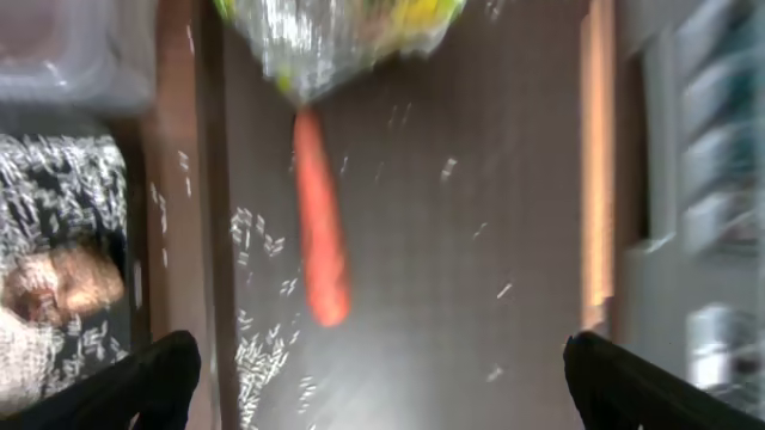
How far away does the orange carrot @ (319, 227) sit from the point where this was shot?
I'd say 24.1 centimetres.
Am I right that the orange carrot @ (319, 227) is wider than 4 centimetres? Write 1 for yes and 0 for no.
0
